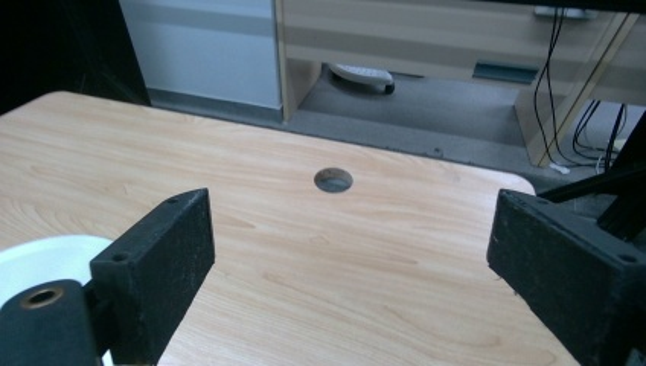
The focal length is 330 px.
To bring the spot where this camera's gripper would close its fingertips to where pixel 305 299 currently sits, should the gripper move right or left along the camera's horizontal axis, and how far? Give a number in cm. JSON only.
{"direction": "left", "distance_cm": 2.4}

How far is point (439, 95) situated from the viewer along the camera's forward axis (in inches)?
71.91

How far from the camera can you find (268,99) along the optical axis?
155.6cm

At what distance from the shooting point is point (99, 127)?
50.8 cm

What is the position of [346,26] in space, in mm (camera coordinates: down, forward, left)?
(-599, 1270, -93)

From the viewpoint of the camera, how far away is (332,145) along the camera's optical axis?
18.95 inches

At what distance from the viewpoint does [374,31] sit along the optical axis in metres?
1.251

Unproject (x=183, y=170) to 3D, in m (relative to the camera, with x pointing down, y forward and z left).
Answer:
(-0.016, 0.435, 0.182)

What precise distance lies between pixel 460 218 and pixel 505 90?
72.23 inches

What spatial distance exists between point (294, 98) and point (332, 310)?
145.8 centimetres

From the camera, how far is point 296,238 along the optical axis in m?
0.352

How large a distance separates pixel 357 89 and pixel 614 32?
3.609 ft

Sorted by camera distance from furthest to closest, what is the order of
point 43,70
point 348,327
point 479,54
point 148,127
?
point 43,70 → point 479,54 → point 148,127 → point 348,327

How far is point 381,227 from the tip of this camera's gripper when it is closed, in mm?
262

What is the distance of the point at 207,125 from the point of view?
20.39 inches

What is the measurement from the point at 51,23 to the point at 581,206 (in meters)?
2.286

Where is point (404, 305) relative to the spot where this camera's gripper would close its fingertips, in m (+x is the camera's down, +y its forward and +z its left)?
(0.104, 0.184, -0.065)

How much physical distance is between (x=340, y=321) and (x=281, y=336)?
0.170 ft

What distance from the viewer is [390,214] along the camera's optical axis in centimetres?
38.1

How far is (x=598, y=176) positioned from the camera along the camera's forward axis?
103.8cm

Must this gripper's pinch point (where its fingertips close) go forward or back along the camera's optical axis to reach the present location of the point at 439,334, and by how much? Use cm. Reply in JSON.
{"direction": "forward", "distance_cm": 16.5}

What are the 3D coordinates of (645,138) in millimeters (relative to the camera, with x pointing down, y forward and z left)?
(-154, 1136, -1113)

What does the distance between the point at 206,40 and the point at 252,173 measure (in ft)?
4.109

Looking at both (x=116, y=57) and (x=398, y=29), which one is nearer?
(x=398, y=29)

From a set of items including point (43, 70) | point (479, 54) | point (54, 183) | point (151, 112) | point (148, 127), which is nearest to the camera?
point (54, 183)

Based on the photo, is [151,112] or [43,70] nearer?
[151,112]

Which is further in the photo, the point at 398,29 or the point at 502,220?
the point at 398,29
